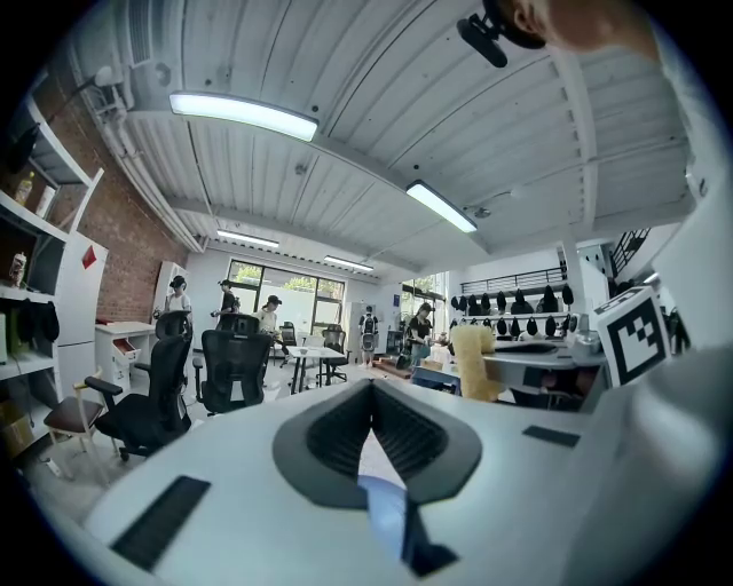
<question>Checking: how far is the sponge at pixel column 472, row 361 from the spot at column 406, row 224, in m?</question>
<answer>Around 2.836 metres</answer>
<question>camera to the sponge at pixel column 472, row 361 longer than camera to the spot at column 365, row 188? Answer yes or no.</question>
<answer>No</answer>
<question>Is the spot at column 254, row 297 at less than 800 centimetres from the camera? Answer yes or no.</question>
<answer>Yes</answer>
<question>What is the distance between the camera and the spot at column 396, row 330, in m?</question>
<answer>Around 5.125 metres</answer>
